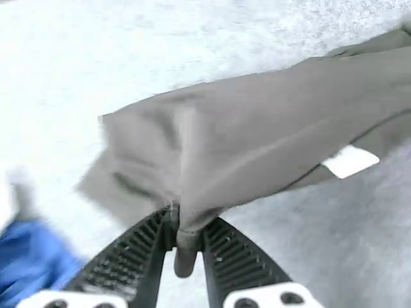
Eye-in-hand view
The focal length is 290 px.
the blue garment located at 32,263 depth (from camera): 12 in
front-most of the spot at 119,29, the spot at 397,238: the spot at 397,238
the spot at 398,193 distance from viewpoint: 11 in
